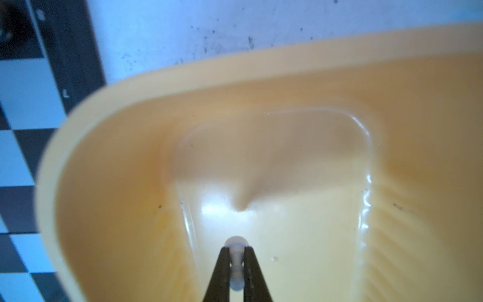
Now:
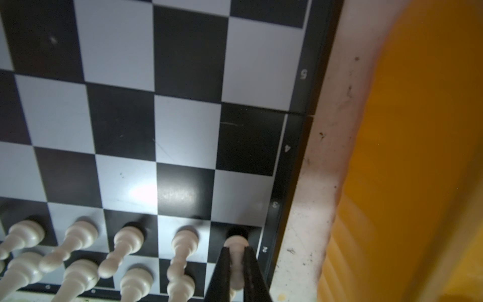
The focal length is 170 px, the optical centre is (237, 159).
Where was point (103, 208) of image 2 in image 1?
out of view
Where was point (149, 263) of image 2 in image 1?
out of view
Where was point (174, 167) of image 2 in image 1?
[45, 273]
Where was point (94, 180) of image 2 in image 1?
out of view
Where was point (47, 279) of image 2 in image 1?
out of view
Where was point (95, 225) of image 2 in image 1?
out of view
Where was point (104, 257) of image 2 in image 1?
out of view
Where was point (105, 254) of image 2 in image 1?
out of view
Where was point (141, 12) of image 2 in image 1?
out of view
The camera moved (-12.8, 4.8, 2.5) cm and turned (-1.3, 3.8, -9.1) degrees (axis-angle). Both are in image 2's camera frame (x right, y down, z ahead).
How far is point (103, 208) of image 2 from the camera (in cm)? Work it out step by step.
In image 1: out of view, so can't triangulate
Depth by eye ≈ 9.9 cm
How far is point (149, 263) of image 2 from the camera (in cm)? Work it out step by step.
In image 1: out of view, so can't triangulate
Depth by eye ≈ 11.2 cm
